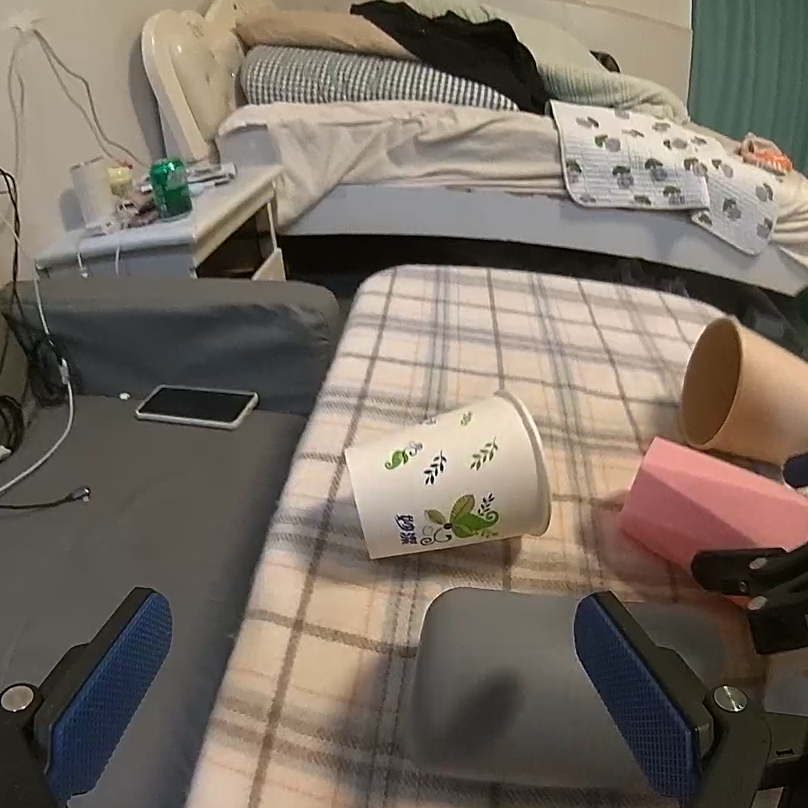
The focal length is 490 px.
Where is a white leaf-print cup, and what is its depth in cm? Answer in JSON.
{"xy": [446, 487], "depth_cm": 20.1}
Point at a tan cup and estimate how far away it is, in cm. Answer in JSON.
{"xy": [754, 395], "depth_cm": 22.0}
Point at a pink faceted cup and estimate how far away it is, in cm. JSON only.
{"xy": [710, 511], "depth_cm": 18.7}
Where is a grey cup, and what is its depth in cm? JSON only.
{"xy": [518, 691], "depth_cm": 12.6}
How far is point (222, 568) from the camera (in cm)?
47.1
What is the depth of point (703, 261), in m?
1.067
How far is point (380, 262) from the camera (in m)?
1.389
